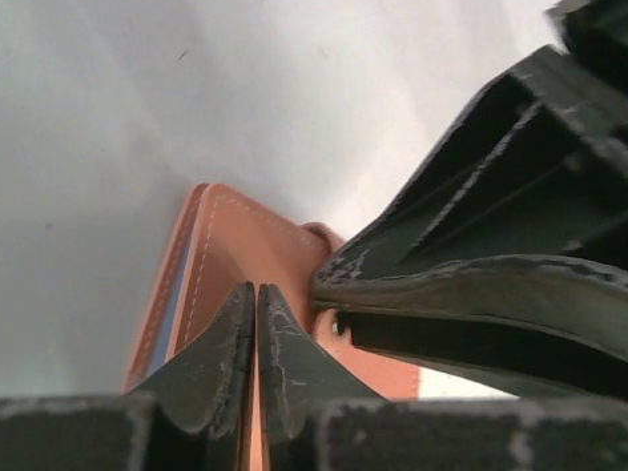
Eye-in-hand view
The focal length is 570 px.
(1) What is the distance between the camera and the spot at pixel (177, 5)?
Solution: In camera coordinates, the spot at pixel (177, 5) has a depth of 17.5 centimetres.
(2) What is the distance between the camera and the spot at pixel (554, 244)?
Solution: In camera coordinates, the spot at pixel (554, 244) has a depth of 11.5 centimetres.
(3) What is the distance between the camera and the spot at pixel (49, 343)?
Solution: In camera coordinates, the spot at pixel (49, 343) has a depth of 13.3 centimetres.
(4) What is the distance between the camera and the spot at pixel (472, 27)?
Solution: In camera coordinates, the spot at pixel (472, 27) has a depth of 33.6 centimetres.
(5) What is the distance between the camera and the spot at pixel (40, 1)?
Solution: In camera coordinates, the spot at pixel (40, 1) has a depth of 14.1 centimetres.
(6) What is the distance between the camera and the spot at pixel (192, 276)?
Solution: In camera coordinates, the spot at pixel (192, 276) has a depth of 14.5 centimetres.
